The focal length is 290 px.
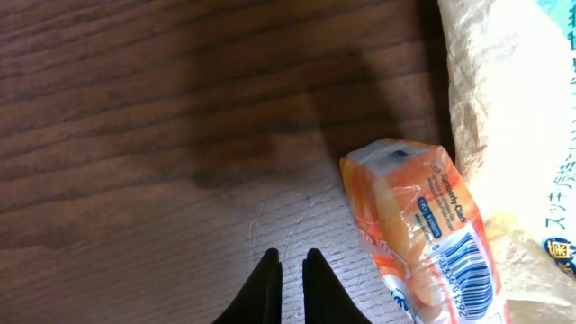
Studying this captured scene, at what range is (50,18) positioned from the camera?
0.13m

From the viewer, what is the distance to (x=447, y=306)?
0.300 feet

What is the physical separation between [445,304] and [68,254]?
0.17 m

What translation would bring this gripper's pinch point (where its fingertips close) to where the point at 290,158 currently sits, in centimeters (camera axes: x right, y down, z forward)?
(0.1, -3.5, 4.1)

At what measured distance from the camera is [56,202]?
5.47 inches

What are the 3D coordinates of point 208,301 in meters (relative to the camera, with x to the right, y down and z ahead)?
(-0.041, 0.070, 0.146)

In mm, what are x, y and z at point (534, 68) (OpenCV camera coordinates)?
(74, -29, 88)

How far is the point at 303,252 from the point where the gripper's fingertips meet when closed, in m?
0.05

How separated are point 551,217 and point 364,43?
10.5 centimetres

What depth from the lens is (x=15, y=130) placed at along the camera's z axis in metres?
0.13

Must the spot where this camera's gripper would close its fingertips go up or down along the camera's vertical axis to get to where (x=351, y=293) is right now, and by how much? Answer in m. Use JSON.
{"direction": "down", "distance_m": 0.032}

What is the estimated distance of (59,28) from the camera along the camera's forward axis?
0.13 m

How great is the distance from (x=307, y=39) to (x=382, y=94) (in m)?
0.04

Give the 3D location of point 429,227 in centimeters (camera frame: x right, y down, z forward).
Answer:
(4.2, 1.9, 8.7)

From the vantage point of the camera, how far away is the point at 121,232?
141 mm

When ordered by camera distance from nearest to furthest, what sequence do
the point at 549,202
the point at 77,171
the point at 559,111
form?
the point at 559,111
the point at 549,202
the point at 77,171

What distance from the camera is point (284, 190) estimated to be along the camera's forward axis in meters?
0.14

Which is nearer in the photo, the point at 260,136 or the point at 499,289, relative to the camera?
the point at 499,289

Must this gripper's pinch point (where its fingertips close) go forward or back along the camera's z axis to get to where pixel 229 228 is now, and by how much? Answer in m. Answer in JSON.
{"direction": "forward", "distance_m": 0.046}

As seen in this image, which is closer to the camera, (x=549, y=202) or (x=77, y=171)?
(x=549, y=202)

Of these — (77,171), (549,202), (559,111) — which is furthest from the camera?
(77,171)

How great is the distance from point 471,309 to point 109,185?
154mm

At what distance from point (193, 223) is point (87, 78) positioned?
0.266 feet

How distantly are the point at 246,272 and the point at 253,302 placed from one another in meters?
0.08

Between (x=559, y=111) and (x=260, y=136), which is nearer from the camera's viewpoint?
(x=559, y=111)

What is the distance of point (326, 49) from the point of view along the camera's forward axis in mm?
129

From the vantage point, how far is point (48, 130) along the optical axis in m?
0.13
